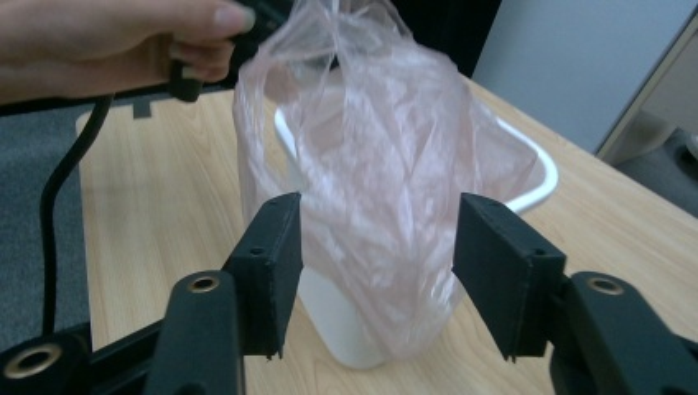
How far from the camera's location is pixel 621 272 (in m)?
0.34

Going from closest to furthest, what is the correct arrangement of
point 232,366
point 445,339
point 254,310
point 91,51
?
point 232,366 → point 254,310 → point 91,51 → point 445,339

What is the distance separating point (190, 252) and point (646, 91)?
1595mm

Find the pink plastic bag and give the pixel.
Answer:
[387, 190]

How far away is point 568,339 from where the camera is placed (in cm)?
6.6

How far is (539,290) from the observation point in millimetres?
70

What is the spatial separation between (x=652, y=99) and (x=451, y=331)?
149.2 cm

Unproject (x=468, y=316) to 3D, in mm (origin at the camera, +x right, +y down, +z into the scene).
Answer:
(98, 96, 289)

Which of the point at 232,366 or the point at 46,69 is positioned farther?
the point at 46,69

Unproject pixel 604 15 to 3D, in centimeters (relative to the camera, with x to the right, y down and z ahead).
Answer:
(93.7, -66.5, 128.8)

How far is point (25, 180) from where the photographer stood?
3.817ft

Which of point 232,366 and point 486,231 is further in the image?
point 486,231

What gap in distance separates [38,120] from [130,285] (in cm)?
157.7

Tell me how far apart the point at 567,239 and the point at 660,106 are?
4.291 ft

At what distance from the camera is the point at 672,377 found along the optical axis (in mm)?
47

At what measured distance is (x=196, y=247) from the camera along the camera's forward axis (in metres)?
0.31

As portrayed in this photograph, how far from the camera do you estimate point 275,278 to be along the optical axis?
0.07 m

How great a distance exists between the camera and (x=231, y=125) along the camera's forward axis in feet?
1.49
